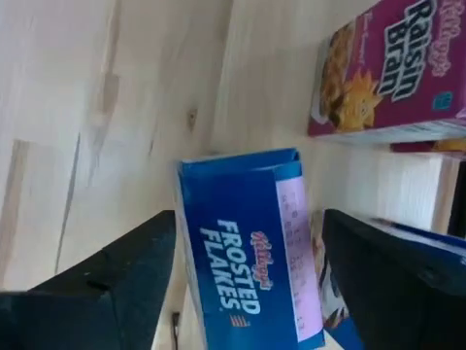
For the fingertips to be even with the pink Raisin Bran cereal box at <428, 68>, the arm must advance 0.048 m.
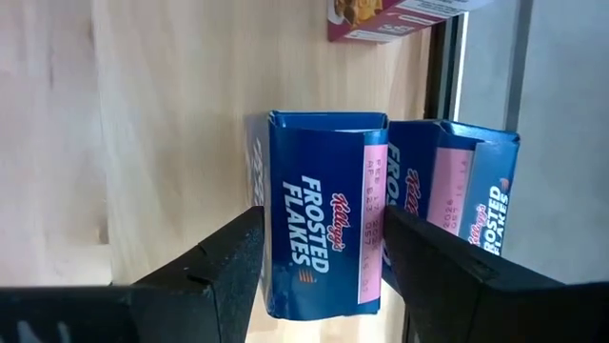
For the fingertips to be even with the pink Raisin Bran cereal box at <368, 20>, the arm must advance 0.086 m.
